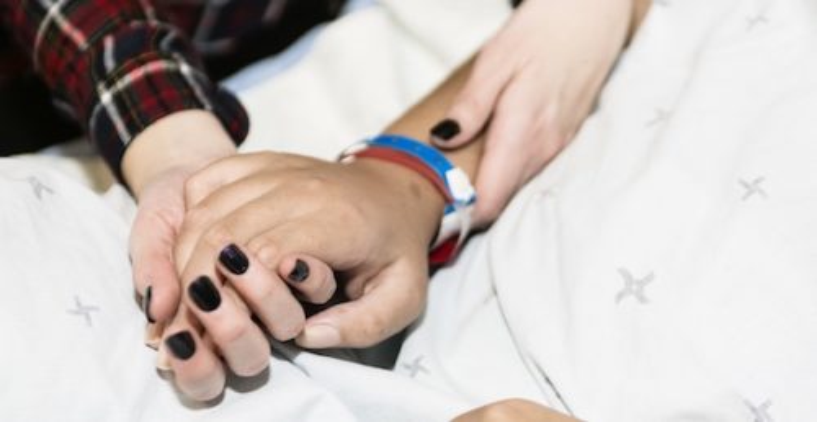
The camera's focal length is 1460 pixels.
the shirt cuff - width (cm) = 8
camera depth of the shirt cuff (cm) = 82
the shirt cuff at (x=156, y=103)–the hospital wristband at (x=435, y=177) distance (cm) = 16
